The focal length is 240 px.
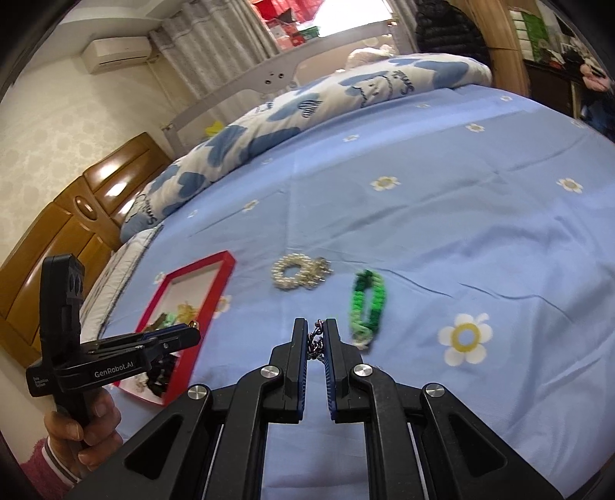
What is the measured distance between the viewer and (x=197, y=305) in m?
0.373

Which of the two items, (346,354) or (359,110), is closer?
(346,354)

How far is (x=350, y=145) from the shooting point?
563 mm

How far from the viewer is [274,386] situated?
0.231ft

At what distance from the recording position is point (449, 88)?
0.649m

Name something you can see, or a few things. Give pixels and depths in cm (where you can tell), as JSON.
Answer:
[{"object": "air conditioner", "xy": [115, 54]}, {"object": "box", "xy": [227, 265], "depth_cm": 38.8}, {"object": "wooden cabinets", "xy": [65, 239]}, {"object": "silver chain", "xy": [315, 343]}]

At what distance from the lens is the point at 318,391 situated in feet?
0.619

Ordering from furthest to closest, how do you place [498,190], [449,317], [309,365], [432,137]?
[432,137], [498,190], [309,365], [449,317]

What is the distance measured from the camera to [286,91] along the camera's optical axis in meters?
1.275

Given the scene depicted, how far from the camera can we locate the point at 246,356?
251 millimetres

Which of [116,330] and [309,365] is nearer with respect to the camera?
[309,365]

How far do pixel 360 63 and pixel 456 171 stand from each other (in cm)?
143.0

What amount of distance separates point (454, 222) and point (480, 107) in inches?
22.18

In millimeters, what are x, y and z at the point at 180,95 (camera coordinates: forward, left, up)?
(1667, 1343, 1714)

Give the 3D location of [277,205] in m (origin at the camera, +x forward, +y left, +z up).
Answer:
(0.488, 0.074, 0.123)

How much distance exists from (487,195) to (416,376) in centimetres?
26.0

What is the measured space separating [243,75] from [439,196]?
1.613 m

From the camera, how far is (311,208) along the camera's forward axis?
419 millimetres
